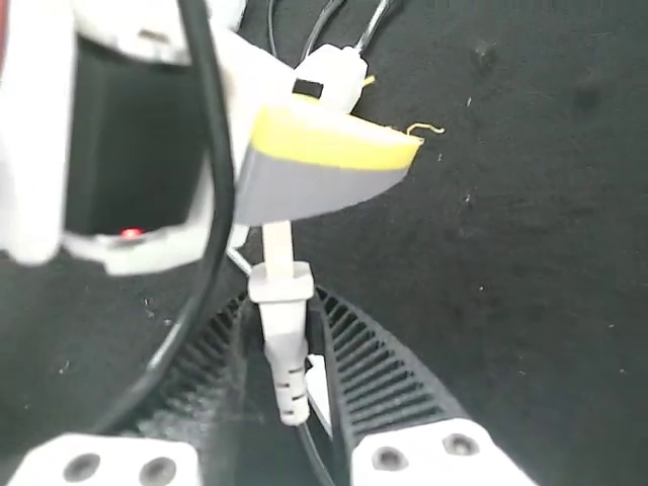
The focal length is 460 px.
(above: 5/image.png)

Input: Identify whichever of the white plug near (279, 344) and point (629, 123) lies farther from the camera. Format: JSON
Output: {"value": "point (629, 123)"}
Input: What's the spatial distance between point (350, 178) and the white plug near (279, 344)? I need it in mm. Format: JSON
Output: {"value_mm": 46}
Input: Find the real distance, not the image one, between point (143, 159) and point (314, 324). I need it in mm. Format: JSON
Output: {"value_mm": 60}
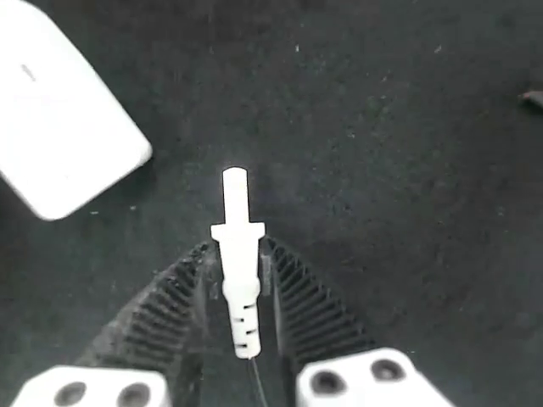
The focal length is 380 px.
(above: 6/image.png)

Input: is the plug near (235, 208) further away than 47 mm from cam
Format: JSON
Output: {"value": true}
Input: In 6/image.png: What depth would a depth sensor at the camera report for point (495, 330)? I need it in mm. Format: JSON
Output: {"value_mm": 146}
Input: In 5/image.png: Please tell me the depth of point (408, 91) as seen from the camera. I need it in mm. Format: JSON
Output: {"value_mm": 257}
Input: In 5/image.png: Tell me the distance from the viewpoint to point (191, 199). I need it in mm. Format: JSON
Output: {"value_mm": 91}
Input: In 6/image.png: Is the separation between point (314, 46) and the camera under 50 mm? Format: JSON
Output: {"value": false}
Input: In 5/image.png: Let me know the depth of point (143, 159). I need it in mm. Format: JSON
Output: {"value_mm": 82}
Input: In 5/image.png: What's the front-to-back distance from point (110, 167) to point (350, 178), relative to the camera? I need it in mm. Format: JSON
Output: {"value_mm": 26}
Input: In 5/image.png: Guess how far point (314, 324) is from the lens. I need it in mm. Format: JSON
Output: {"value_mm": 119}
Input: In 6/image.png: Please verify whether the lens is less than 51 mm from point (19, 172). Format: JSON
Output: {"value": false}
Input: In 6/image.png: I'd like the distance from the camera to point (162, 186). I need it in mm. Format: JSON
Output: {"value_mm": 119}
